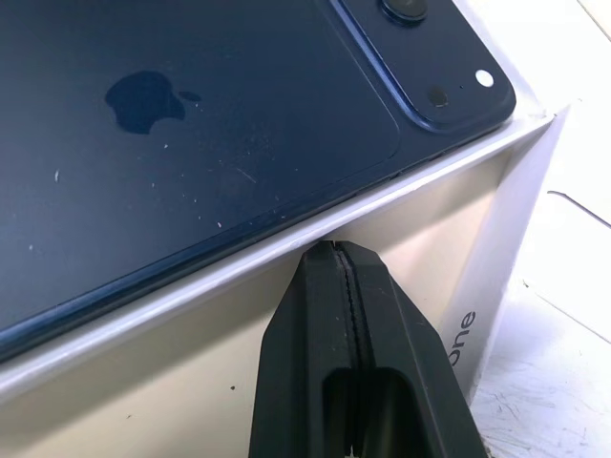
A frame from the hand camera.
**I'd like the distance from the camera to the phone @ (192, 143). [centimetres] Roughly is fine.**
I'd say 8 cm.

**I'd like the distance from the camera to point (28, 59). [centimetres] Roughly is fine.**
I'd say 8 cm.

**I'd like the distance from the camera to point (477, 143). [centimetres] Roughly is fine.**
I'd say 11 cm.

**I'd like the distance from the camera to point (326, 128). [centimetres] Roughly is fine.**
I'd say 9 cm.

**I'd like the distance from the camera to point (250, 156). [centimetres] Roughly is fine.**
I'd say 8 cm.

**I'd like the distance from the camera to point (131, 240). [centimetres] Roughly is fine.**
I'd say 7 cm.

